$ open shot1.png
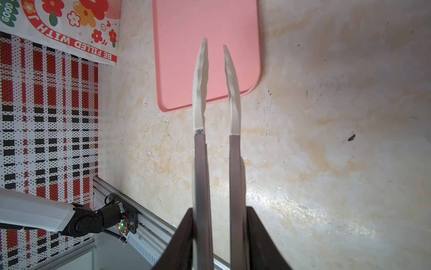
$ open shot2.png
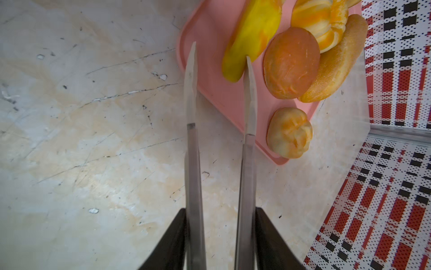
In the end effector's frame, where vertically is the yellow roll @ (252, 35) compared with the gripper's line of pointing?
It's 101 mm up.
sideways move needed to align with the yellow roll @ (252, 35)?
Roughly 39 mm to the right.
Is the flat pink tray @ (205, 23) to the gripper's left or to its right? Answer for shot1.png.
Left, judging by the image.
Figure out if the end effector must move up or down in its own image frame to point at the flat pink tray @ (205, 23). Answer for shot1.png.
Direction: up.
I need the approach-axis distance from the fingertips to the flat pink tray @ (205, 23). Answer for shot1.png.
295 mm in the pointing direction.
